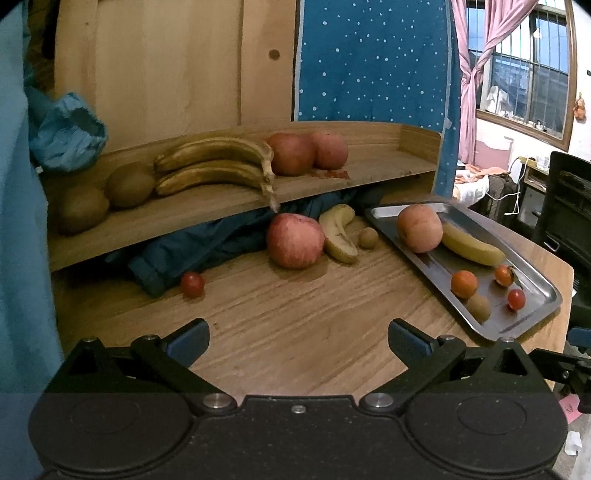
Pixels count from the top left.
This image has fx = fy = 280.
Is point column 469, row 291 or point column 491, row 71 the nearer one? Going with point column 469, row 291.
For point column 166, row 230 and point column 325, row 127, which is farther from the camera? Farther: point column 325, row 127
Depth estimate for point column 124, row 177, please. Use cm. It's roughly 25.9 centimeters from the lens.
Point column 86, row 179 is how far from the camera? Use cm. Depth: 24.4 centimeters.
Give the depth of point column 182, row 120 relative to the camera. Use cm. Point column 182, row 120 sits about 32.6 centimeters away.
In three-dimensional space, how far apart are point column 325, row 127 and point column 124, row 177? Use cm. It's about 33.4 centimeters.
